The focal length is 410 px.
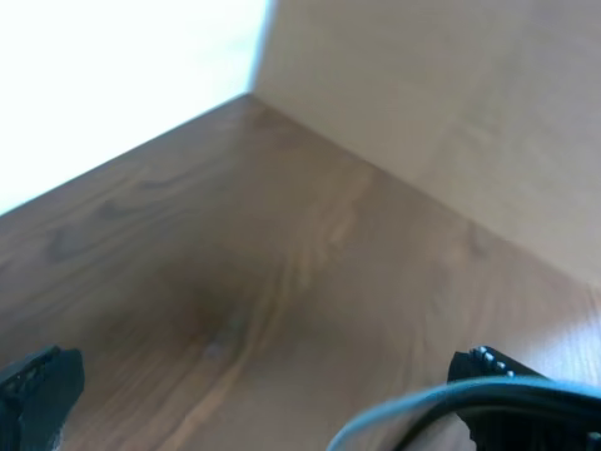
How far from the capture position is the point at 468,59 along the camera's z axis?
0.694 metres

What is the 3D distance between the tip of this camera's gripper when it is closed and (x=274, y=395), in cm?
36.9

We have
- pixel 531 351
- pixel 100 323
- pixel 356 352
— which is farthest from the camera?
pixel 531 351

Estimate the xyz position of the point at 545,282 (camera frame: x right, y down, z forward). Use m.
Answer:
(0.430, 0.101, 0.750)

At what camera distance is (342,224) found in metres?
0.676

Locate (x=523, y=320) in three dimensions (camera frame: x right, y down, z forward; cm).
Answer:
(34.6, 14.7, 65.8)

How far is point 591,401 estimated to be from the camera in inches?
2.73

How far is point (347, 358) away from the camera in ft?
1.628

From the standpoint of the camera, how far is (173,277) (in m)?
0.493

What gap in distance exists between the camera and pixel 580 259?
767mm

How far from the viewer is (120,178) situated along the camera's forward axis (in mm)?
582

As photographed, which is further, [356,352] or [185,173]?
[185,173]

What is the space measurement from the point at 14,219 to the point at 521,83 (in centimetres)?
76.6

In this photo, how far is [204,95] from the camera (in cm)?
75.4

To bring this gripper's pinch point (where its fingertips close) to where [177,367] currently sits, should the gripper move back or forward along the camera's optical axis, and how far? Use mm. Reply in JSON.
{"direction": "forward", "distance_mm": 321}

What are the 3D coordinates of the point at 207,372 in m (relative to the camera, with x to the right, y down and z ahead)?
(-0.099, 0.156, 0.423)

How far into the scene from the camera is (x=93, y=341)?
1.325ft

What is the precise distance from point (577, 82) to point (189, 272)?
25.12 inches

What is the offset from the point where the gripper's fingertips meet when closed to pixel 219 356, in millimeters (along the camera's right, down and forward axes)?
(-81, 110, 347)

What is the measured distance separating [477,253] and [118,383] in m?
0.617

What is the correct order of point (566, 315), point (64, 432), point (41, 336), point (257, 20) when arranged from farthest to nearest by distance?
point (257, 20), point (566, 315), point (41, 336), point (64, 432)

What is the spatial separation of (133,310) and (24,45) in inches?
11.71

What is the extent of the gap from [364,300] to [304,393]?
0.572 feet

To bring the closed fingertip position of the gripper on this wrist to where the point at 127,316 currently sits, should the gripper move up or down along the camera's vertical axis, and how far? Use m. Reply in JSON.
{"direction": "down", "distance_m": 0.067}

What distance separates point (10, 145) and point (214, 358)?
33.1cm

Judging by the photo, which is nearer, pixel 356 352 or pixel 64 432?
pixel 64 432
